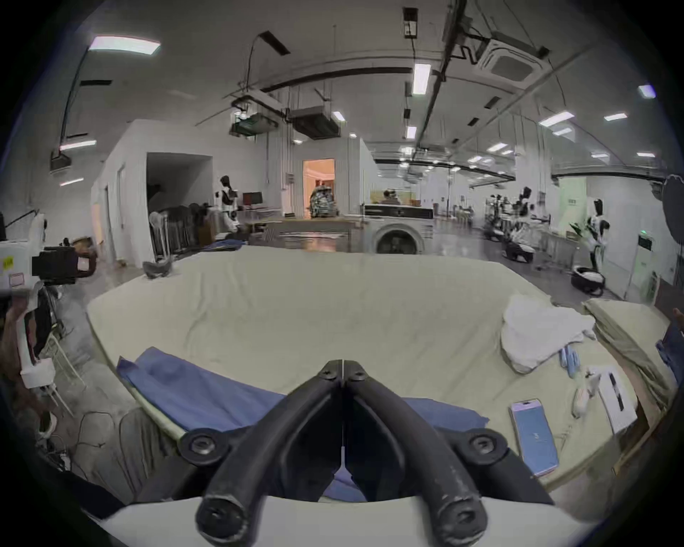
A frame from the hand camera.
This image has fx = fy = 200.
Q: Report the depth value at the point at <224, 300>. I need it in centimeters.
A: 60.7 cm
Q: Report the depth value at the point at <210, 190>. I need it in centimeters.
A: 430.9 cm
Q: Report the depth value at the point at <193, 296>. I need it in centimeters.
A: 61.6 cm
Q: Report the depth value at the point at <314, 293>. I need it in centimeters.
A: 67.2 cm
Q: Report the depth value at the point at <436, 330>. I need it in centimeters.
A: 46.5 cm
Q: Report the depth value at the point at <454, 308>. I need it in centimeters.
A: 55.8 cm
